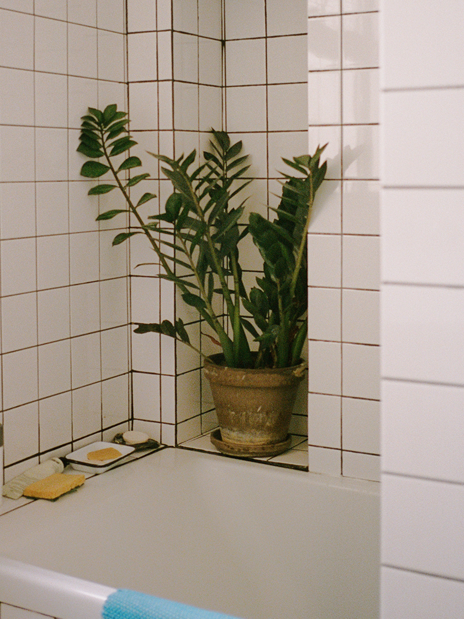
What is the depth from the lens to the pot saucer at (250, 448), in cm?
216.4
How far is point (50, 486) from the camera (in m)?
1.89
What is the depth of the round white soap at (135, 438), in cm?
226.2
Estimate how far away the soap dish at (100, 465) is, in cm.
206.8
